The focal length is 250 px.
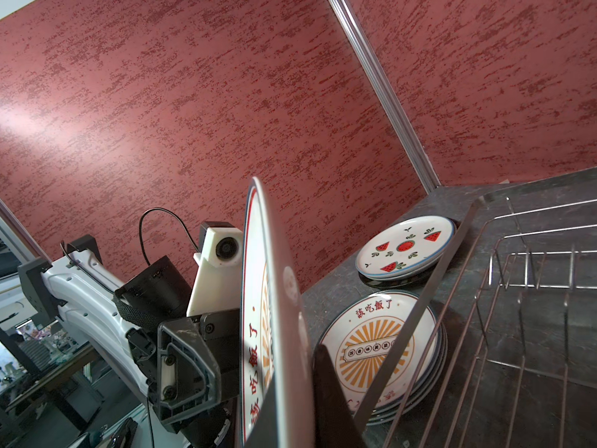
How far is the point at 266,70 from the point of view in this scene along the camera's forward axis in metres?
0.702

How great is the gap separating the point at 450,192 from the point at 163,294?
722mm

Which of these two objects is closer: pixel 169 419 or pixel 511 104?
pixel 169 419

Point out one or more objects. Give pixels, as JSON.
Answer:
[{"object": "wire rack", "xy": [566, 310]}]

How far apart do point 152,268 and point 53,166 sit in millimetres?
599

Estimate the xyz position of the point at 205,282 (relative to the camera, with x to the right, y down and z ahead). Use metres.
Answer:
(-0.086, 0.050, 0.237)

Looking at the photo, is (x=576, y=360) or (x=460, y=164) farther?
(x=460, y=164)

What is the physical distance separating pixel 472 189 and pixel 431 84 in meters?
0.267

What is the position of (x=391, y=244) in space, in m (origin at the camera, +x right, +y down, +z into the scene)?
(0.215, 0.044, 0.579)

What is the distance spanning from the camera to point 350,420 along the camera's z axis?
0.204 ft

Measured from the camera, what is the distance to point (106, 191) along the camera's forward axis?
655 millimetres

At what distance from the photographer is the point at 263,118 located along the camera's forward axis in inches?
28.05

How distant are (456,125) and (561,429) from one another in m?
0.599

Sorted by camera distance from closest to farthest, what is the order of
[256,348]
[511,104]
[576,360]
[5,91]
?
[256,348] → [576,360] → [511,104] → [5,91]

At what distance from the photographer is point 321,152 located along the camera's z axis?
29.67 inches

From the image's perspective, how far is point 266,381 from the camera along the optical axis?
0.487 ft

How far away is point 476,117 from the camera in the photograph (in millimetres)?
567

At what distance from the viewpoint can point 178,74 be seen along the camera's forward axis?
0.660m
